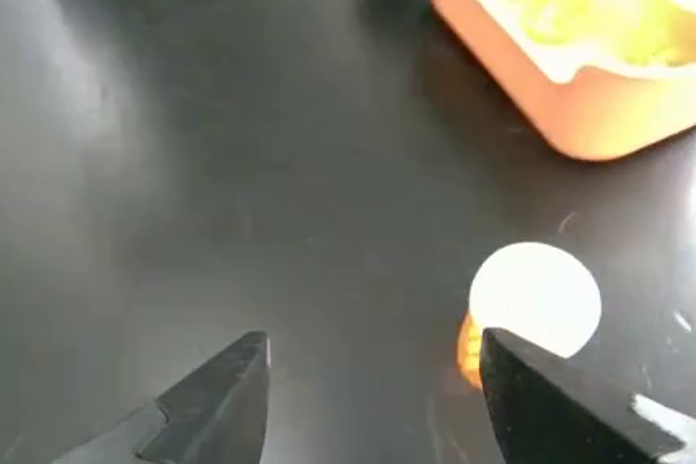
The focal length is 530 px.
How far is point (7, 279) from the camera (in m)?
0.28
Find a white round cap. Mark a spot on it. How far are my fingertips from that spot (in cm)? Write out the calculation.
Where the fingertips would meet: pixel (387, 355), depth ≈ 10.9 cm
White round cap: pixel (532, 292), depth ≈ 18.6 cm
Forward = object depth - fingertip depth = 18.6 - 10.9 = 7.7 cm
Right of the fingertips ≈ 5.9 cm
Down from the fingertips ≈ -0.9 cm
Straight-line distance = sqrt(forward^2 + right^2 + down^2) = sqrt(7.7^2 + 5.9^2 + (-0.9)^2) = 9.7 cm
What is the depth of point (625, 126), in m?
0.26
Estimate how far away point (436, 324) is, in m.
0.25
